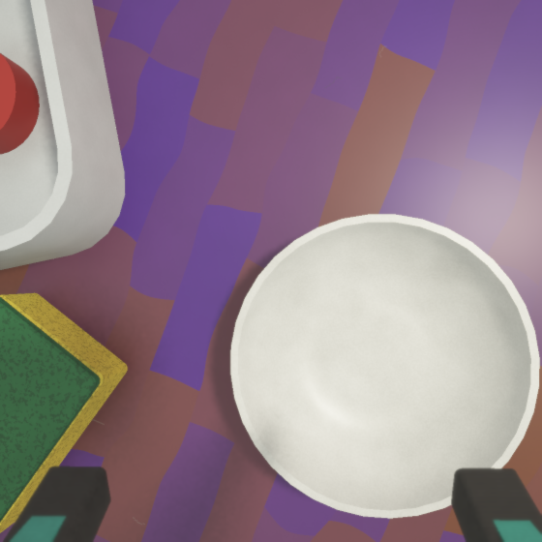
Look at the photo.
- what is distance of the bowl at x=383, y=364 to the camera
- 229 mm
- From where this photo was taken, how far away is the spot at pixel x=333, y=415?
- 230 mm
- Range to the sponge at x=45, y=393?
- 214 mm
